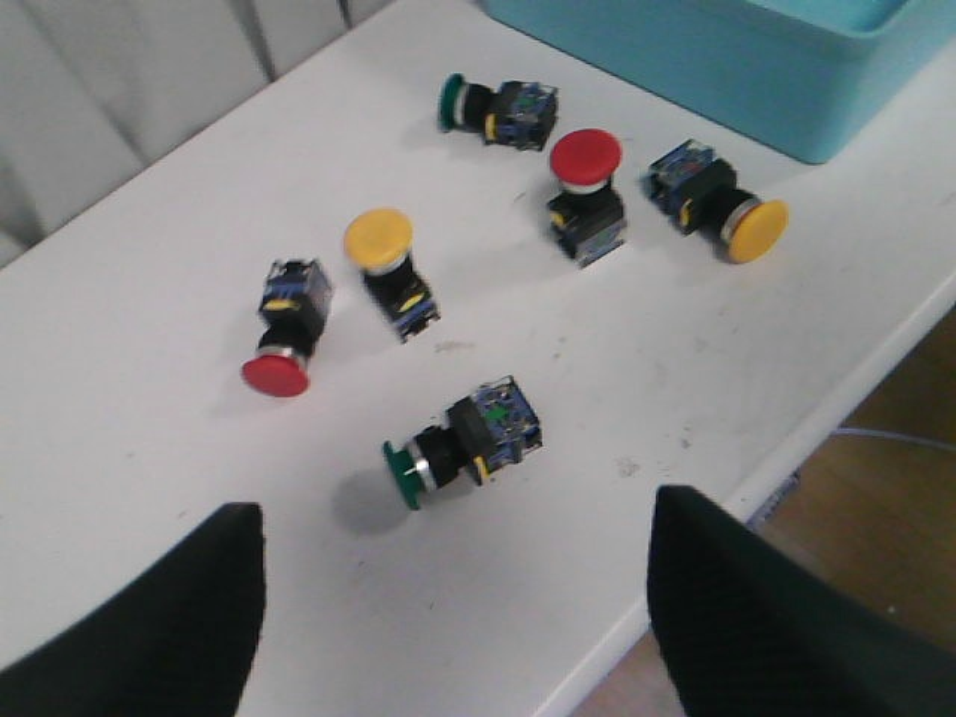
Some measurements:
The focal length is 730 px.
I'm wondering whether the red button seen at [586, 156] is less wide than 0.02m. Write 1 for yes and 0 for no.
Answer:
0
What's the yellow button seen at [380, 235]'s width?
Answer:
That'd be about 0.038m.
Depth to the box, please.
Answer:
About 0.405m.
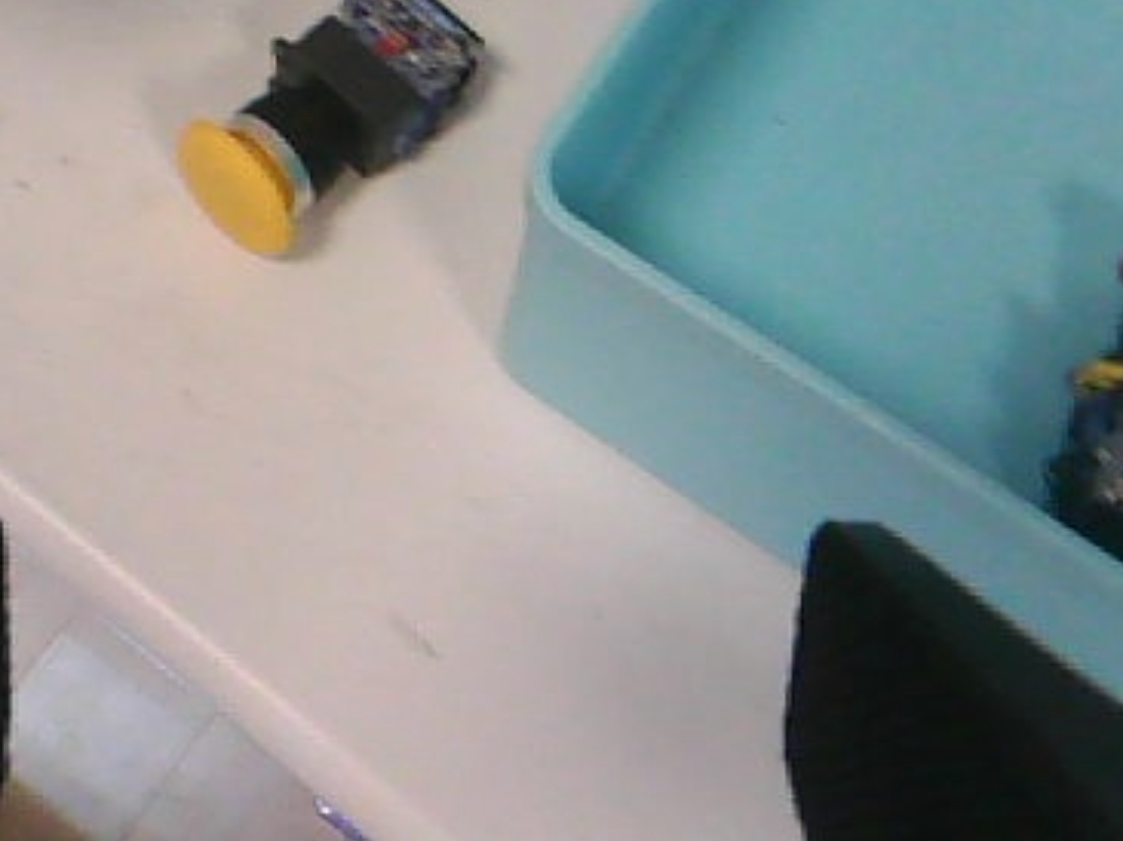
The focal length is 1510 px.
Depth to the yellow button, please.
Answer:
About 0.370m.
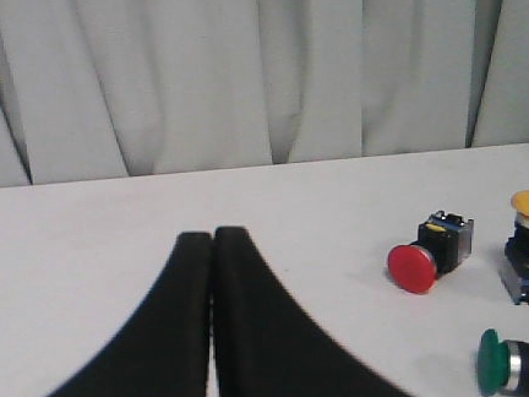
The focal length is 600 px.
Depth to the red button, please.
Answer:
About 0.469m.
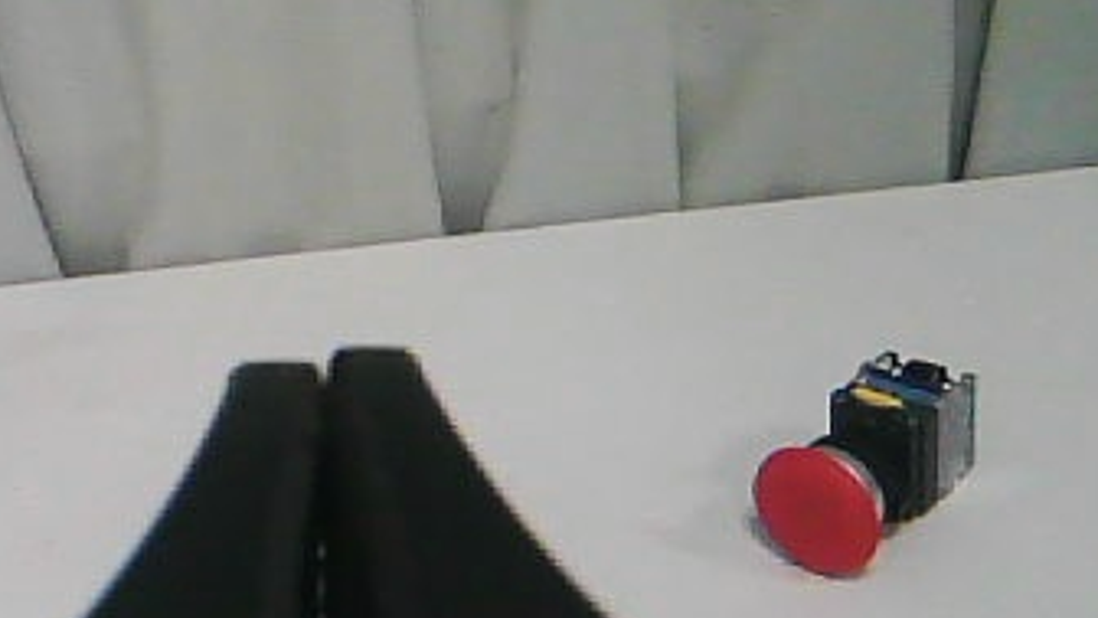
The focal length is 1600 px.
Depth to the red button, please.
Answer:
About 0.475m.
